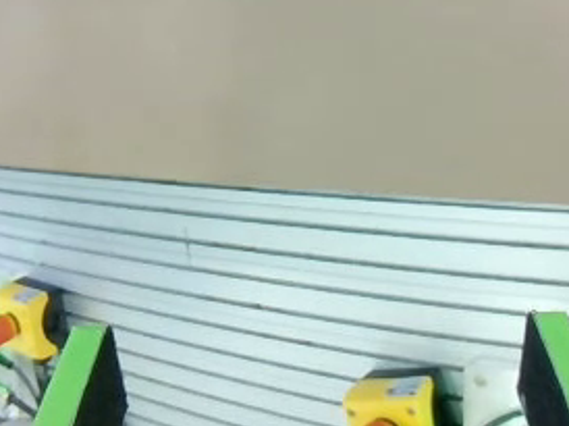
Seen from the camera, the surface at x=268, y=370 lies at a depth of 759 mm.
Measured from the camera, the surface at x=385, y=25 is 434 mm away.
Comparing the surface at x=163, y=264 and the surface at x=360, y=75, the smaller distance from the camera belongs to the surface at x=360, y=75.
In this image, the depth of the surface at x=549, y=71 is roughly 391 mm.
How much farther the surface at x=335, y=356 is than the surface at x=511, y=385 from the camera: 99 mm.
